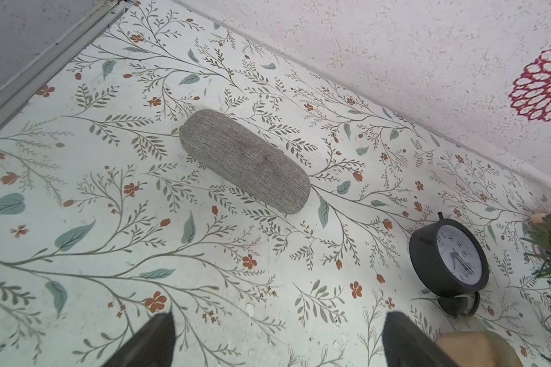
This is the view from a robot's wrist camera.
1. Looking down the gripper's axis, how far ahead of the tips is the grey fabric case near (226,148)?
0.203 metres
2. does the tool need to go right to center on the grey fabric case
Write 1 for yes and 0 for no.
0
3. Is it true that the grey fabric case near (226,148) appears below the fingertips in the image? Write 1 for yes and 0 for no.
0
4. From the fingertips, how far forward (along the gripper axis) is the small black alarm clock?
0.172 metres
